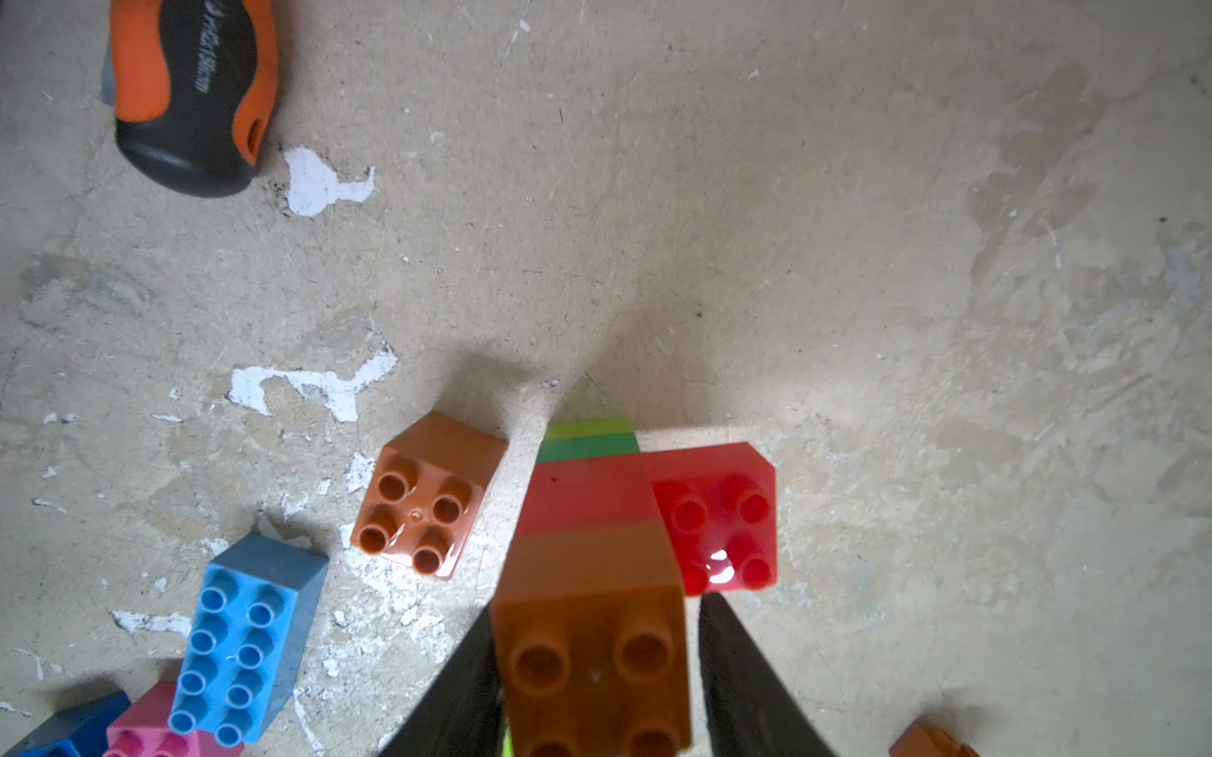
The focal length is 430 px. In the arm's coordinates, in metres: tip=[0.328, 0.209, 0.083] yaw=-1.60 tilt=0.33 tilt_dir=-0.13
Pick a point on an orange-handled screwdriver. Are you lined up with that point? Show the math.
Orange-handled screwdriver: pixel (196, 51)
Spot straight below the gripper: (606, 620)
Offset right in the picture ≈ -0.108 m
Offset up in the picture ≈ 0.127 m
Picture right, in the arm's axes = (cos(yaw), sin(yaw)) = (cos(-1.60), sin(-1.60)) = (-0.029, -1.000)
Picture up, in the arm's axes = (-sin(yaw), cos(yaw)) = (1.000, -0.029)
Move = offset right × picture right + offset up × picture up = -0.108 × (-0.029, -1.000) + 0.127 × (1.000, -0.029) = (0.130, 0.104) m
Target = tip + move = (0.328, 0.209) + (0.130, 0.104) = (0.458, 0.313) m
Length of the move = √(0.130² + 0.104²) = 0.166 m
Lined up (within 0.02 m)? 0.166 ≥ 0.02, so no
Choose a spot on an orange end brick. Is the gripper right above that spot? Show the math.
Orange end brick: pixel (435, 466)
Spot straight below the gripper: (606, 620)
Offset right in the picture ≈ -0.049 m
Offset up in the picture ≈ 0.023 m
Picture right, in the arm's axes = (cos(yaw), sin(yaw)) = (cos(-1.60), sin(-1.60)) = (-0.029, -1.000)
Picture up, in the arm's axes = (-sin(yaw), cos(yaw)) = (1.000, -0.029)
Move = offset right × picture right + offset up × picture up = -0.049 × (-0.029, -1.000) + 0.023 × (1.000, -0.029) = (0.024, 0.048) m
Target = tip + move = (0.328, 0.209) + (0.024, 0.048) = (0.352, 0.257) m
Length of the move = √(0.024² + 0.048²) = 0.054 m
Lined up (within 0.02 m)? 0.054 ≥ 0.02, so no
